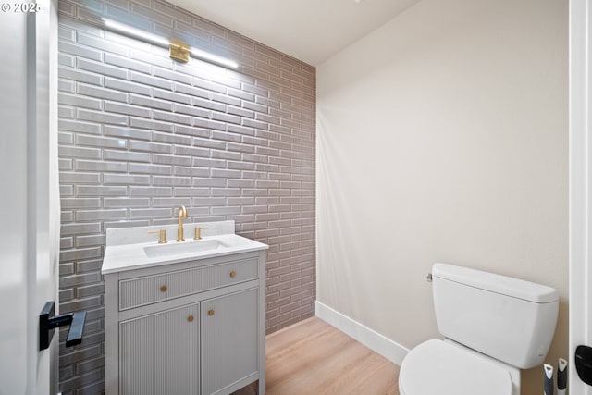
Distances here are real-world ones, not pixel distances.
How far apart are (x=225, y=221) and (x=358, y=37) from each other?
6.11 ft

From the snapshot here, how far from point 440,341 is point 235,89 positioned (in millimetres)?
2187

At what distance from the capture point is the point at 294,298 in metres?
2.40

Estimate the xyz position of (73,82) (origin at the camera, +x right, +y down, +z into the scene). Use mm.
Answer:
(-1263, -651, 1407)

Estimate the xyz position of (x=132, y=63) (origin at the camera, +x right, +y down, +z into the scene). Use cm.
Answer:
(-104, -85, 157)

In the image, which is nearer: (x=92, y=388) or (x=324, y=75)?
(x=92, y=388)

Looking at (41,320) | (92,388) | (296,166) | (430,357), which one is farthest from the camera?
(296,166)

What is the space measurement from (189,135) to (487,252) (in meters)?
2.03

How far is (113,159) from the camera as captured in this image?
152cm

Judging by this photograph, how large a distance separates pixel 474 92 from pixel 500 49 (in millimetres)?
228

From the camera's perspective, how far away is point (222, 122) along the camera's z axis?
1.94m

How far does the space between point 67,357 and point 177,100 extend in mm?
1686

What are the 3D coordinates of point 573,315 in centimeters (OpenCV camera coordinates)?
(60, 26, 54)

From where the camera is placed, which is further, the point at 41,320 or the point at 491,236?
the point at 491,236

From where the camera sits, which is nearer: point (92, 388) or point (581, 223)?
point (581, 223)

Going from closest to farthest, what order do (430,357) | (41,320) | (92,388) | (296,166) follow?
(41,320)
(430,357)
(92,388)
(296,166)

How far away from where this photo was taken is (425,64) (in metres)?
1.65

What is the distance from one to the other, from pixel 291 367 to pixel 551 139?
6.78ft

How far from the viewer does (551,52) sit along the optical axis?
118 cm

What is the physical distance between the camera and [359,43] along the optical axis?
6.84ft

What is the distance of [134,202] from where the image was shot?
1598 mm

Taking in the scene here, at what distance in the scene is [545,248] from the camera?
121 cm

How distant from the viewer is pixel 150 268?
3.98 feet
